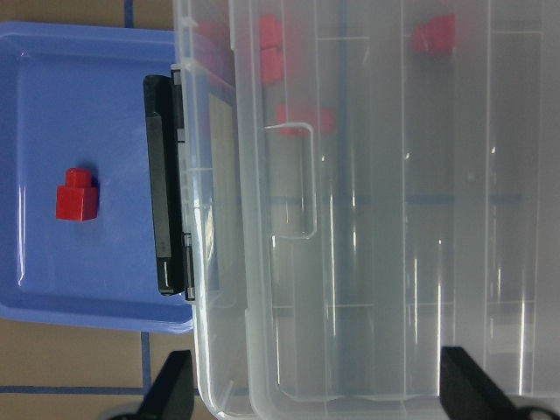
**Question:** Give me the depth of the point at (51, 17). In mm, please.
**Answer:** It's about 446 mm away.

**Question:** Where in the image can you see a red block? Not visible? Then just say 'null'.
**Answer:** (77, 196)

